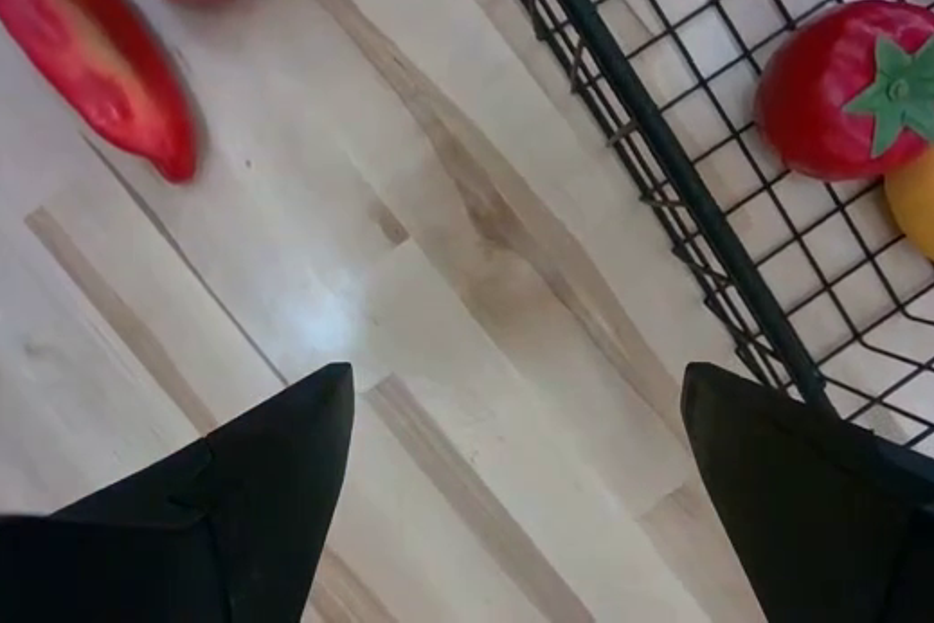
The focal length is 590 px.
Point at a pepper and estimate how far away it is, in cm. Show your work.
Position in the image: (71, 20)
Edges: (62, 92), (144, 28)
Apparent size = √((144 − 62)² + (92 − 28)²) = 104 px
Real size ≈ 4.3 cm
Distance from the camera = focal length × real size ÷ apparent size = 590 × 4.3 ÷ 104 = 24.4 cm
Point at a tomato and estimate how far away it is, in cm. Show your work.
Position in the image: (862, 81)
Edges: (817, 18), (904, 163)
Apparent size = √((904 − 817)² + (163 − 18)²) = 169 px
Real size ≈ 6.5 cm
Distance from the camera = focal length × real size ÷ apparent size = 590 × 6.5 ÷ 169 = 22.7 cm
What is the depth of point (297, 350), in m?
0.266
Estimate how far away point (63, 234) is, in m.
0.258
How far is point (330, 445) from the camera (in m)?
0.091
